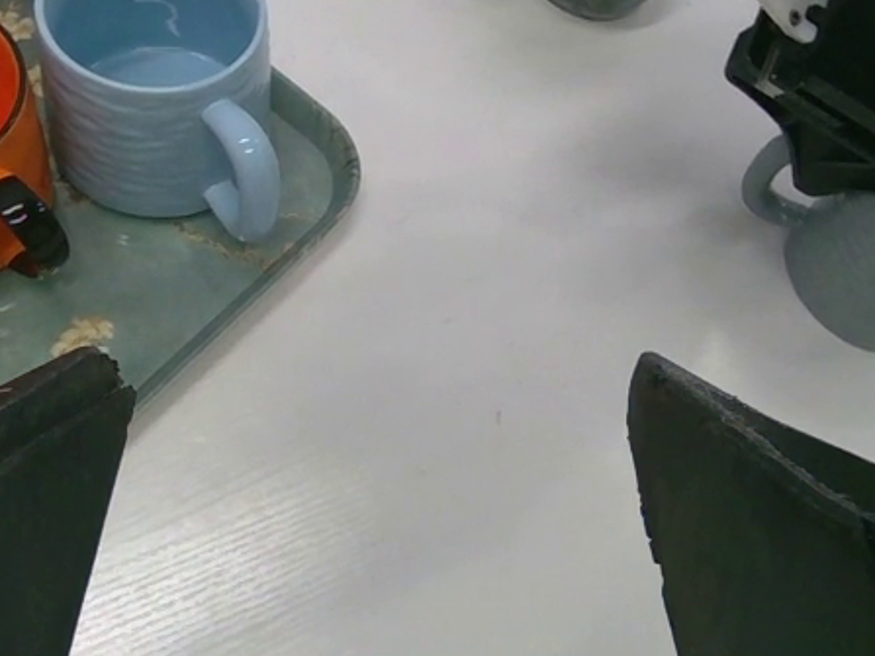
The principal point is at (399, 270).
1. Report x, y, z in centimetres for the handle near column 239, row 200, relative to the camera, with axes x right, y down, z forward.
(-6.4, -2.8, 34.2)
